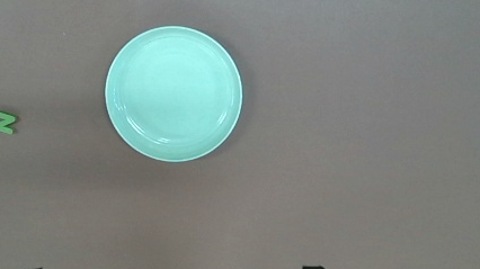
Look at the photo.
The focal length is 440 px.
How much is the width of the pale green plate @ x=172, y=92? 198 millimetres
